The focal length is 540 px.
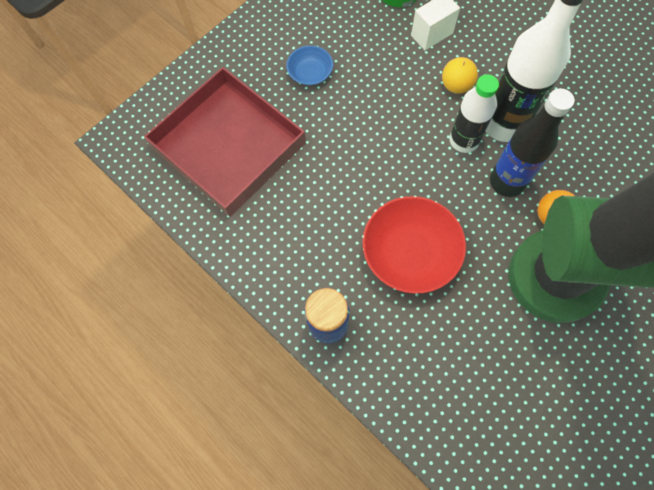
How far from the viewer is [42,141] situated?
5.685ft

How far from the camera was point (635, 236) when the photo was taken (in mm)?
537

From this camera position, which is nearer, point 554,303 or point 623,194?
point 623,194

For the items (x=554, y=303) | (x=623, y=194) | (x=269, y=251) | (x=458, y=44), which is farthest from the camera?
(x=458, y=44)

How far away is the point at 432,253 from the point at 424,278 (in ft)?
0.145

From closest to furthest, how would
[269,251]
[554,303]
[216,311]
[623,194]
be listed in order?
[623,194]
[554,303]
[269,251]
[216,311]

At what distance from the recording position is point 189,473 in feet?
4.580

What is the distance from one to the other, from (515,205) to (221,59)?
0.580 metres

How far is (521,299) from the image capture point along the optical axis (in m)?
0.806

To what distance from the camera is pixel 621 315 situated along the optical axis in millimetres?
812

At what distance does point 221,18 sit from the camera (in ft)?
6.155

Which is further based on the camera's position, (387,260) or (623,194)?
(387,260)

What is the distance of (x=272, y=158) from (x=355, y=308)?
291mm

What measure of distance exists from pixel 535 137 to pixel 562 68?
0.108m

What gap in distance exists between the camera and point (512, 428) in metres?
0.764

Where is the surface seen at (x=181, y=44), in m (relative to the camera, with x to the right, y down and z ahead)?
(-0.497, -0.687, 1.844)

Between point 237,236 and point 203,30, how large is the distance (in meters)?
1.261

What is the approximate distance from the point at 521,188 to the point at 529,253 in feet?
0.361

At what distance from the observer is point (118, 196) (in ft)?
5.451

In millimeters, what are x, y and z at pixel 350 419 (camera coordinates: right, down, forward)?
(62, 463, 1429)

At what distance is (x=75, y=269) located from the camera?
1.588m

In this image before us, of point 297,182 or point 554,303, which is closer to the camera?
point 554,303

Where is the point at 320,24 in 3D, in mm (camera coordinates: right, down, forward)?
(-11, -413, 1005)
